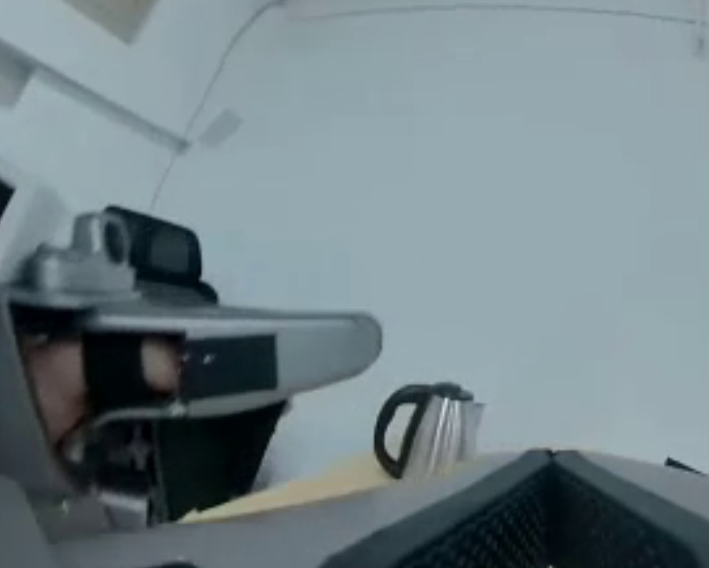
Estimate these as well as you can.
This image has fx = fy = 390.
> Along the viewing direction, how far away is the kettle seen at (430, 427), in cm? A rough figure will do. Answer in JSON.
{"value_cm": 78}
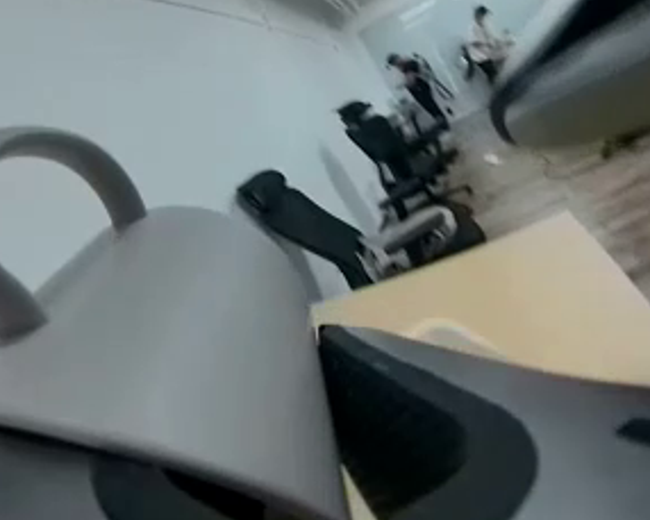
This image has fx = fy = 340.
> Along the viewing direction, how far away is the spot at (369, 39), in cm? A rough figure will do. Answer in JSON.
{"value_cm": 492}
